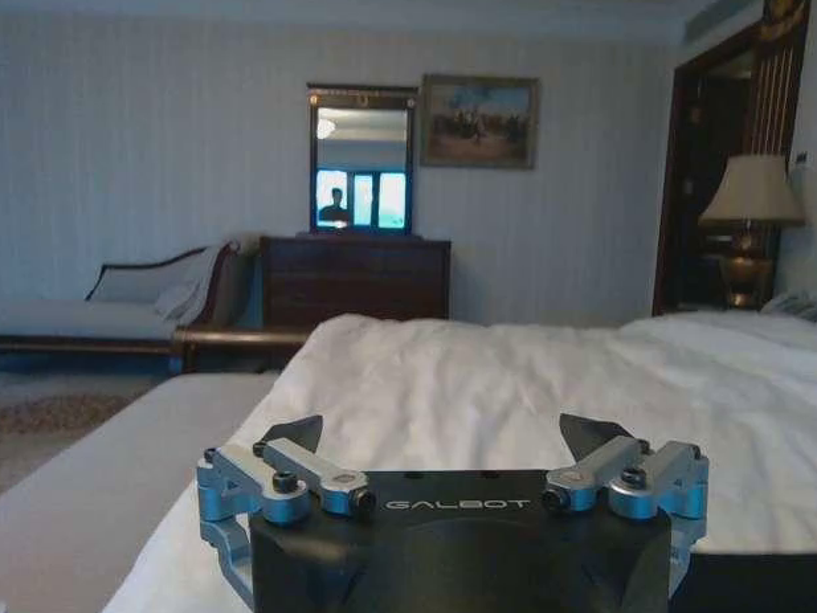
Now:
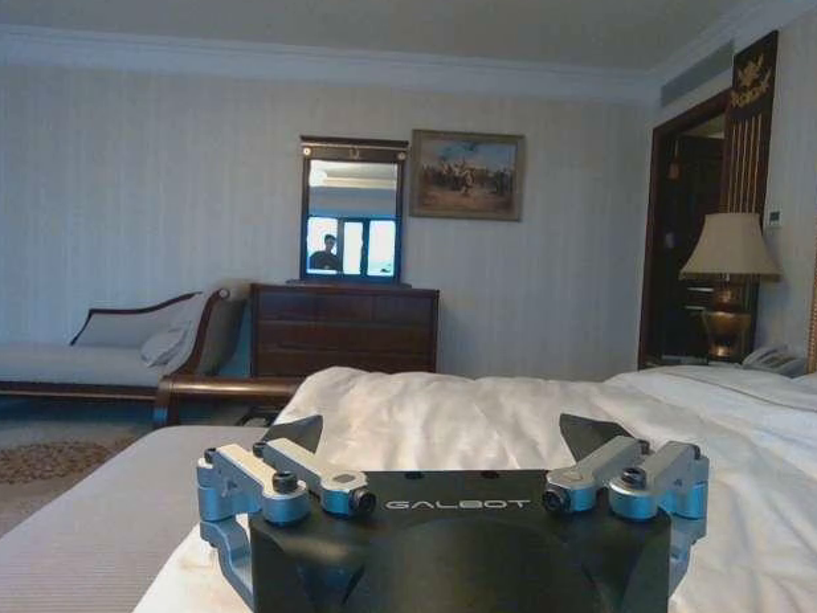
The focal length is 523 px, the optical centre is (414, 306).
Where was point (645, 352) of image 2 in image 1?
[661, 300]
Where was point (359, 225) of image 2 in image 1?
[369, 178]
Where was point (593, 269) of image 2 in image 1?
[609, 218]
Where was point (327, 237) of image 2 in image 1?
[335, 191]
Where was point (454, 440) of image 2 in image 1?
[467, 383]
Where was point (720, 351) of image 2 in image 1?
[738, 299]
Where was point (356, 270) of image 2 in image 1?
[367, 222]
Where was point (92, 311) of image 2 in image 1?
[105, 267]
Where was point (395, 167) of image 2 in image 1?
[404, 115]
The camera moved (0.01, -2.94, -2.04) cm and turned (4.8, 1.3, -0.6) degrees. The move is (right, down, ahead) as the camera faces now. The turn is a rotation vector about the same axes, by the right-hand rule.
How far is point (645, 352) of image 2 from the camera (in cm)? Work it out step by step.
In image 1: (661, 300)
Lens distortion: small
Without the rotation = (661, 300) rotated by (-4.8, -1.3, 0.6) degrees = (647, 346)
Shift in y = 346 − 352 = -6 px, too small to triangulate
Depth ≈ 374.6 cm
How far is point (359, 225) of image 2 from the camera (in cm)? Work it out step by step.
In image 1: (369, 178)
Lens distortion: small
Without the rotation = (369, 178) rotated by (-4.8, -1.3, 0.6) degrees = (359, 223)
Shift in y = 223 − 225 = -2 px, too small to triangulate
Depth ≈ 368.2 cm
